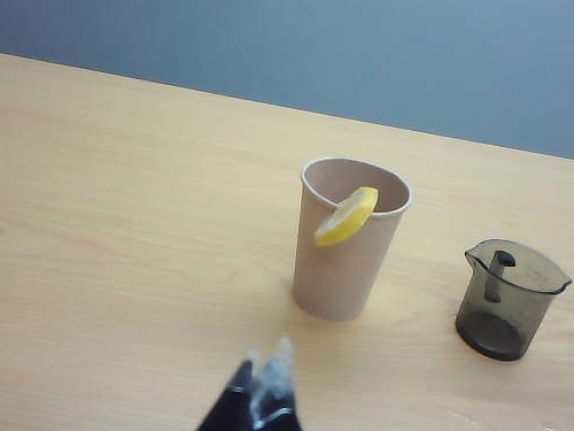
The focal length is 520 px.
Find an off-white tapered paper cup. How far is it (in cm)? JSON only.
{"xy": [335, 275], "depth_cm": 33.7}
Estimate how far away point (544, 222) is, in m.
0.55
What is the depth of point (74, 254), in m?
0.37
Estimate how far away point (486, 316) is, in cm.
34.4
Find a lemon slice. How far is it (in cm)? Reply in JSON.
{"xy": [353, 212], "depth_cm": 28.7}
